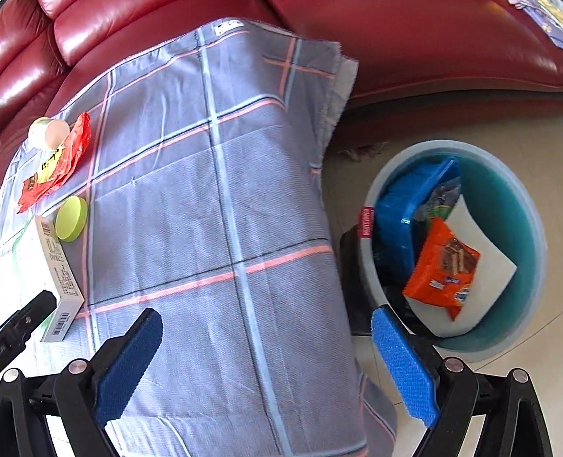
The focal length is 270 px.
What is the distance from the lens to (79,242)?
241 mm

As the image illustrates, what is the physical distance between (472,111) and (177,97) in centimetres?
66.2

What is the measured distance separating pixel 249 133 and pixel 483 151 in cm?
26.4

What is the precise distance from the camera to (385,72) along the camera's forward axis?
14.72 inches

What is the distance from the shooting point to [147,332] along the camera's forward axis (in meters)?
0.092

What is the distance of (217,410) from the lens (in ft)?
0.546

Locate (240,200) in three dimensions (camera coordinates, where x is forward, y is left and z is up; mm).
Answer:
(216, 33, 23)

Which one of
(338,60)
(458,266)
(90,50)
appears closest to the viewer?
(458,266)

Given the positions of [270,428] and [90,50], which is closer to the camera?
[270,428]

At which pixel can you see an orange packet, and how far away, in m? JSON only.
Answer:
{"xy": [443, 269], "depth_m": 0.234}

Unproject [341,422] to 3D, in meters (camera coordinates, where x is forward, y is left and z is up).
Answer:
(0.150, -0.044, -0.135)

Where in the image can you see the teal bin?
(533, 234)

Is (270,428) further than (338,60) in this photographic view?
No

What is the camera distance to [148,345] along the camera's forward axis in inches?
3.55

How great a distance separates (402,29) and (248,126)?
387 mm

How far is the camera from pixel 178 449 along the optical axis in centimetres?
15.8

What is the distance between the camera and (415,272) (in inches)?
9.31

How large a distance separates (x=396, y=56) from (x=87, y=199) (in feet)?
1.653

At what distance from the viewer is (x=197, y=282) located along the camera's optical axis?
20.1 cm
